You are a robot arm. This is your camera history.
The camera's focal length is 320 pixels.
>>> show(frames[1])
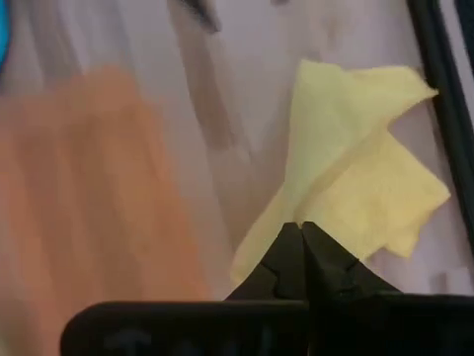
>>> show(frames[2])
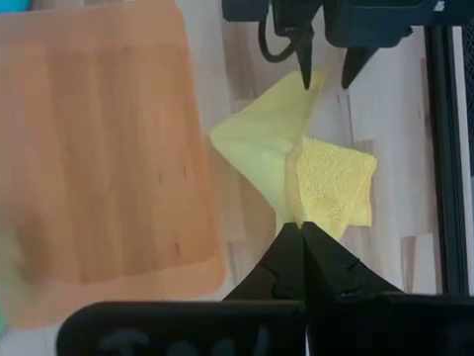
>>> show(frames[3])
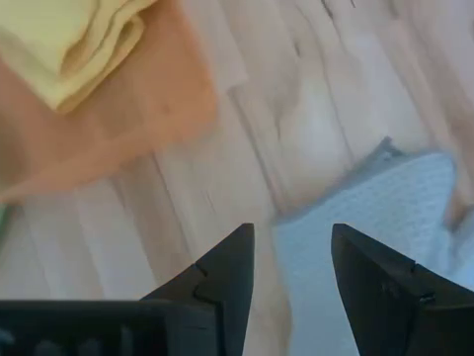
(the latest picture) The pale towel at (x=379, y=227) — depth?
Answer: about 0.218 m
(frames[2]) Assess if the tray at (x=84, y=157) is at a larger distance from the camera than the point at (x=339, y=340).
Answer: yes
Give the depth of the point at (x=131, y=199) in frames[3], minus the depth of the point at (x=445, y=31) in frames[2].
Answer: -0.054 m
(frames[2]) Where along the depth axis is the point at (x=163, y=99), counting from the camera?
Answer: about 0.336 m
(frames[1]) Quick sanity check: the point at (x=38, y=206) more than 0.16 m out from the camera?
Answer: yes
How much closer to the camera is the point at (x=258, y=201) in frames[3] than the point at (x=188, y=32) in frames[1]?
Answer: 0.052 m
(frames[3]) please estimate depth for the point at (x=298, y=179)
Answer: about 0.253 m
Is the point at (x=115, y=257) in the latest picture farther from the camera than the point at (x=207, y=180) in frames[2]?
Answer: no
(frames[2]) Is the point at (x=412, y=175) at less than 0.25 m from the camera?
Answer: no
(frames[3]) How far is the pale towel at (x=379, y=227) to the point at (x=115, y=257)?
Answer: about 0.209 m
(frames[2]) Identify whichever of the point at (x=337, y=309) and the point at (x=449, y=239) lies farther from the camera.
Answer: the point at (x=449, y=239)
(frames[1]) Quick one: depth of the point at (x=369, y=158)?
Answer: about 0.293 m
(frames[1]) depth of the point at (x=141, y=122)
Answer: about 0.312 m
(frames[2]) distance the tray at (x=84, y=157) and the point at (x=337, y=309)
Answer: about 0.329 m
